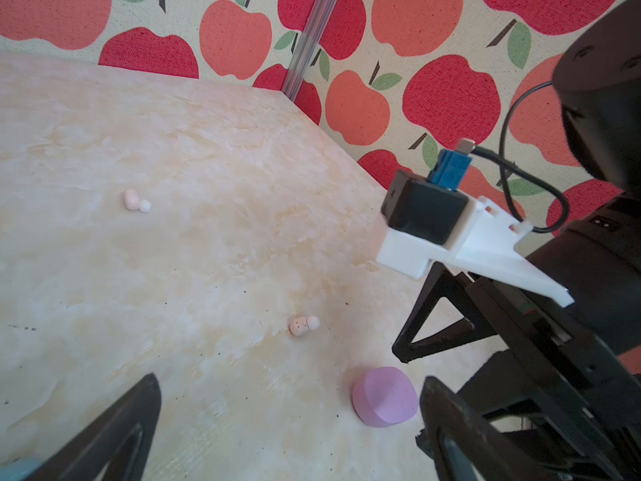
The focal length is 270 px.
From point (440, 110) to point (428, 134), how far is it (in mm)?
47

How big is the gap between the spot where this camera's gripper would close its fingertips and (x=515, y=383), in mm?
106

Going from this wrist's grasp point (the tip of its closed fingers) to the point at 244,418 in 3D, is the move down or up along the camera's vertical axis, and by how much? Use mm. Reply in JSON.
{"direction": "down", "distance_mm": 72}

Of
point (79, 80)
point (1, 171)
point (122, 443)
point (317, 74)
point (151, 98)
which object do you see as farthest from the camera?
point (317, 74)

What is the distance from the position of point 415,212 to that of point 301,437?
178 millimetres

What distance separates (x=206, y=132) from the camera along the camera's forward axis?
15.75 inches

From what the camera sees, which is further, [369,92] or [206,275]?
[369,92]

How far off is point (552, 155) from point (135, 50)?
29.17 inches

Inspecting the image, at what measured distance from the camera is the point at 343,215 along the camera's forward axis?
0.451 metres

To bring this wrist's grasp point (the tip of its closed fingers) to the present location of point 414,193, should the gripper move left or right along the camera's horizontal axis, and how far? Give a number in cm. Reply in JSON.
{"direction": "right", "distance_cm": 5.4}

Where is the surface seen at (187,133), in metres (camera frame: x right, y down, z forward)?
(-0.196, -0.147, 0.372)

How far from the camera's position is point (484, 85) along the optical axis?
1.757 feet

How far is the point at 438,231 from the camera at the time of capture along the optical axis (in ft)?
0.447

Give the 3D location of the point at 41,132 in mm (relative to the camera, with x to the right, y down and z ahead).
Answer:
(-289, -105, 245)

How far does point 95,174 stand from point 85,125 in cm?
8.2

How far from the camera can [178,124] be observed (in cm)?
37.4

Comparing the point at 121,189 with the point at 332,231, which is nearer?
the point at 121,189

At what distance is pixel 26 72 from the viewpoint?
0.283 meters

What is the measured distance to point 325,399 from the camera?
0.235 meters

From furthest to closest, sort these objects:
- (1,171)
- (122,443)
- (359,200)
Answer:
(359,200) → (1,171) → (122,443)

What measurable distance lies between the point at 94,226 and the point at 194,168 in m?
0.144

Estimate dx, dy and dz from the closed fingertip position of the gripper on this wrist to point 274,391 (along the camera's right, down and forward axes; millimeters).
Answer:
(-27, 64, 119)

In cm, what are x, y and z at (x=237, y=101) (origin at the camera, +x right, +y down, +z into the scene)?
(-17.0, -26.5, 52.6)

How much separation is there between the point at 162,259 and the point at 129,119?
21.9 cm

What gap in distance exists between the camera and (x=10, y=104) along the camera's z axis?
0.245 meters

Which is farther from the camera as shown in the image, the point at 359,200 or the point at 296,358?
the point at 359,200

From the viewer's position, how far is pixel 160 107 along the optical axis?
37.9 centimetres
